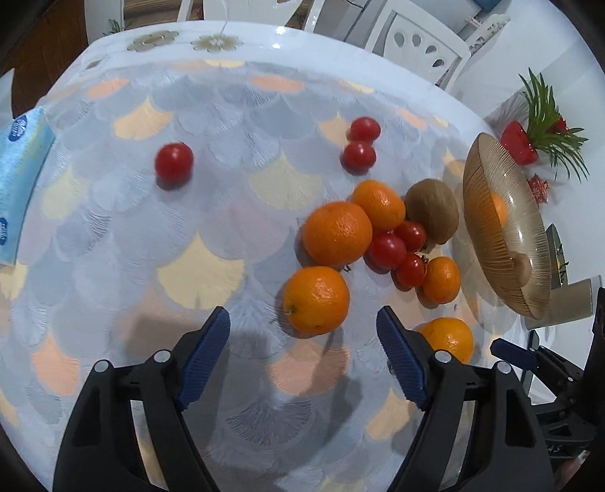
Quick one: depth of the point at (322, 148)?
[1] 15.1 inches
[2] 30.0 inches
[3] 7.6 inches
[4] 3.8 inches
3
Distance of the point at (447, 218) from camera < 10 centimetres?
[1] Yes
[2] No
2
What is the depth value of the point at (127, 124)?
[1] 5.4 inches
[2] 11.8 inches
1
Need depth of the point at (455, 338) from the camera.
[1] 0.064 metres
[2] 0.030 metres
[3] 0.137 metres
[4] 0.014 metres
3
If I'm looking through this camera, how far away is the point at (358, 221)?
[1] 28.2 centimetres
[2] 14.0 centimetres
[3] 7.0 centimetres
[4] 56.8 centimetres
2
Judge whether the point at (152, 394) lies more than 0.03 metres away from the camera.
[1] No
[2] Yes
2
